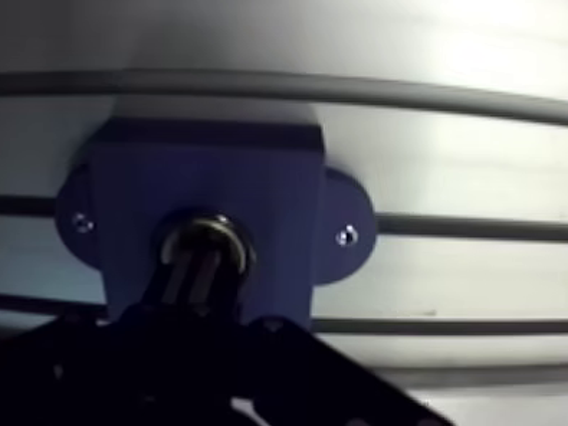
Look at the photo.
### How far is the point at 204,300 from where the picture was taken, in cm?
14 centimetres.

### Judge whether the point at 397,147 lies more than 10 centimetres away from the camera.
yes

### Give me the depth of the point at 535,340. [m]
0.23 metres or so.

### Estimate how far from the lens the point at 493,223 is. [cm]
Roughly 21 centimetres.

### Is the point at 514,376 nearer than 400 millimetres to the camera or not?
yes

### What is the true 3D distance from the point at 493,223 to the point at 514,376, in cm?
It's about 8 centimetres.

